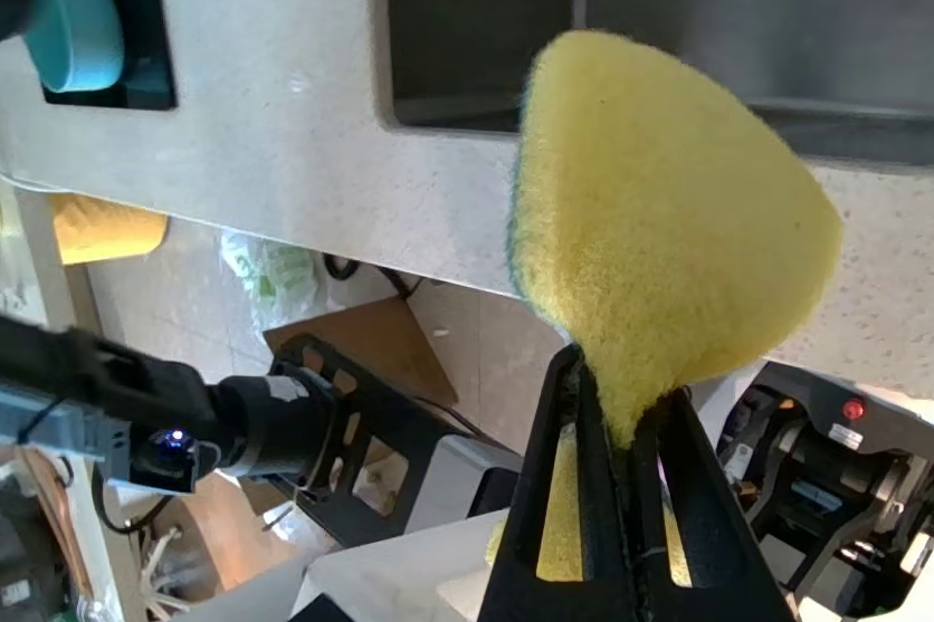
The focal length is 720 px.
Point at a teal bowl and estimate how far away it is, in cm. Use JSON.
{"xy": [74, 35], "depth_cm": 65.7}
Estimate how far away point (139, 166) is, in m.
0.745
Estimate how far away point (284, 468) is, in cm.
62.5
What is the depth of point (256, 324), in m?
2.154
